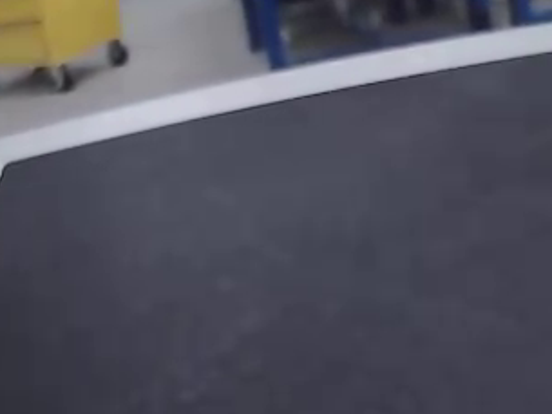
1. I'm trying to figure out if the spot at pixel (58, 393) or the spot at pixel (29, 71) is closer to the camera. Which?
spot at pixel (58, 393)
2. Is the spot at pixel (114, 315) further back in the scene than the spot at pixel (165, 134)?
nope
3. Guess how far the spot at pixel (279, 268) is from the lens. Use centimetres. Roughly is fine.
63
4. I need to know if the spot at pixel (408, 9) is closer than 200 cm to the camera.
nope
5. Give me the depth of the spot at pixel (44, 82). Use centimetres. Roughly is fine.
469
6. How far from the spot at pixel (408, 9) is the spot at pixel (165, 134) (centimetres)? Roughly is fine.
372
